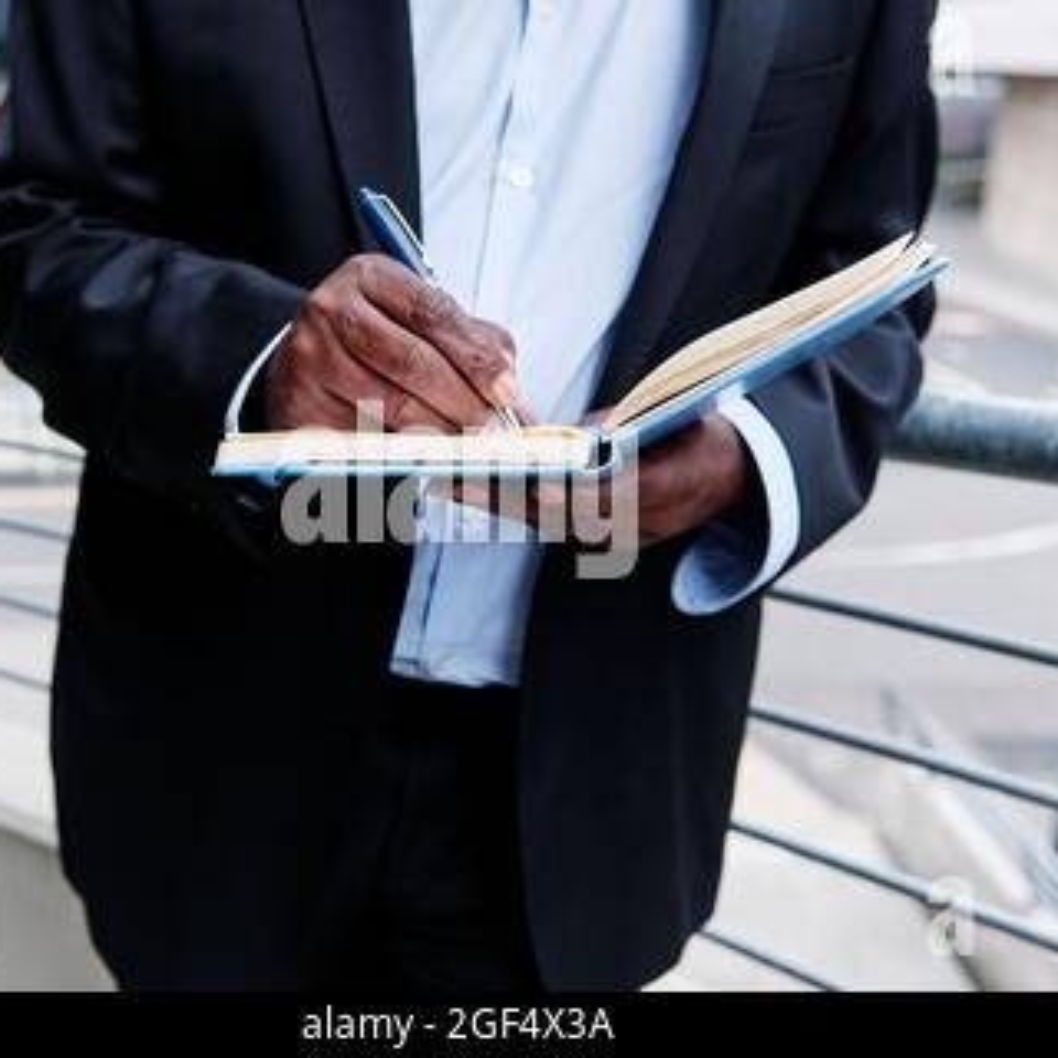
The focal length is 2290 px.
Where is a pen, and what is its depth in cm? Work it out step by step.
Position in the image: (408, 256)
Edges: (365, 190), (520, 428)
Size in the image = sqrt((520 - 365)^2 + (428 - 190)^2) = 284 px
Actual size ≈ 10.6 cm
Depth = focal length * actual size / size in the image = 2290 * 10.6 / 284 = 85.5 cm
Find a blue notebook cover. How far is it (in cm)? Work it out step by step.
Position in the image: (656, 418)
Edges: (213, 471), (947, 266)
Size in the image = sqrt((947 - 213)^2 + (471 - 266)^2) = 762 px
Actual size ≈ 27.6 cm
Depth = focal length * actual size / size in the image = 2290 * 27.6 / 762 = 82.9 cm
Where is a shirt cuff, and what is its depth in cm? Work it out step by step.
Position in the image: (742, 547)
Edges: (709, 616), (778, 431)
Size in the image = sqrt((778 - 709)^2 + (616 - 431)^2) = 197 px
Actual size ≈ 8.3 cm
Depth = focal length * actual size / size in the image = 2290 * 8.3 / 197 = 96.5 cm
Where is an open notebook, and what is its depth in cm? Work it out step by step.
Position in the image: (636, 414)
Edges: (219, 474), (940, 269)
Size in the image = sqrt((940 - 219)^2 + (474 - 269)^2) = 750 px
Actual size ≈ 26.9 cm
Depth = focal length * actual size / size in the image = 2290 * 26.9 / 750 = 82.1 cm
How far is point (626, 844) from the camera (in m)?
1.043
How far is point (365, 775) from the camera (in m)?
1.015
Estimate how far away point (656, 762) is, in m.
1.034
